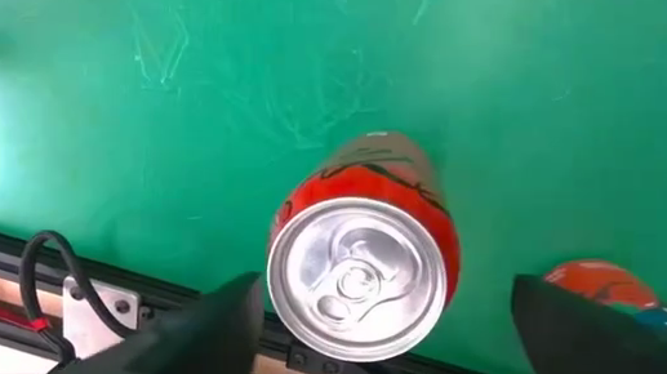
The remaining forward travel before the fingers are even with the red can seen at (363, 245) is 5 mm.
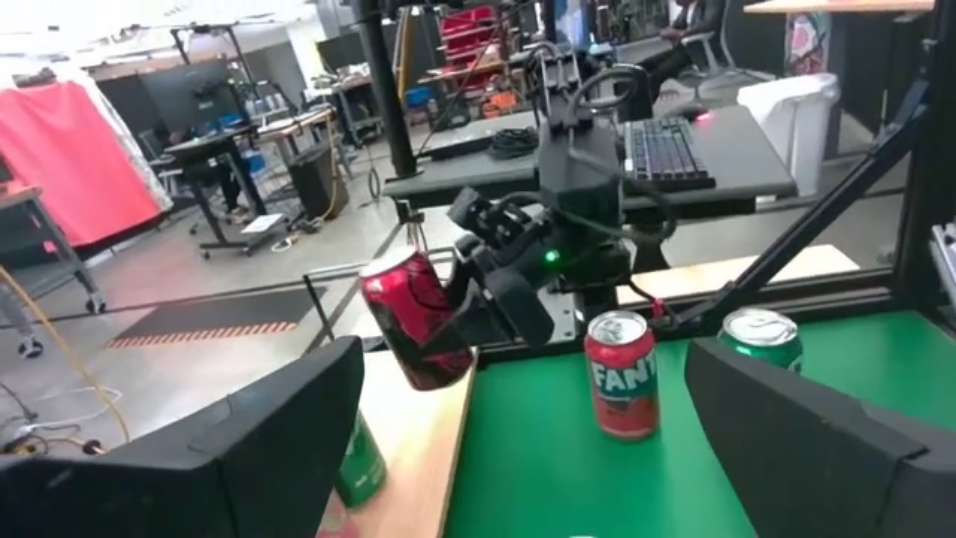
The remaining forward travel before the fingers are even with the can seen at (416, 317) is 272 mm.
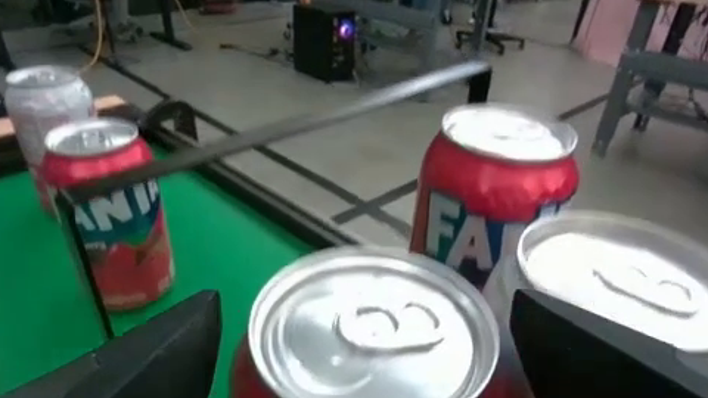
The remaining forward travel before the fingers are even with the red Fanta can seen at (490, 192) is 79 mm.
